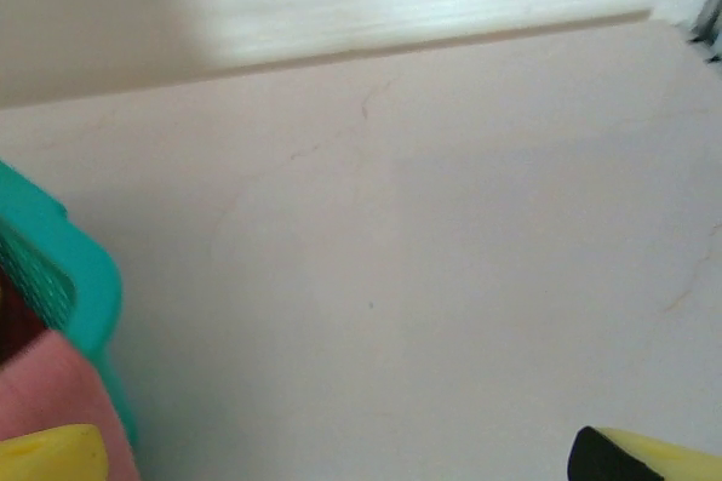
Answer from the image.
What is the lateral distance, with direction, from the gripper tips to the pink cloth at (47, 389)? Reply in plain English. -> I'd say 0.076 metres left.
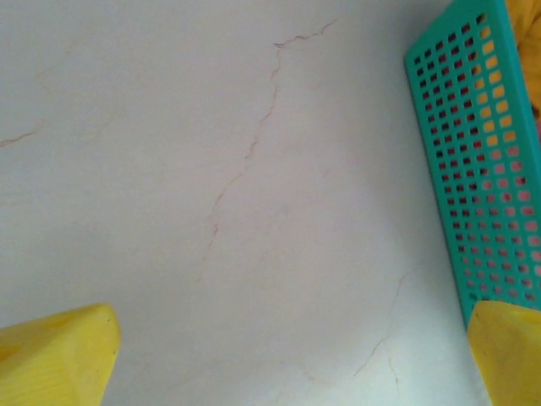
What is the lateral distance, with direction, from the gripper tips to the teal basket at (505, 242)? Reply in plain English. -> I'd say 0.157 metres right.
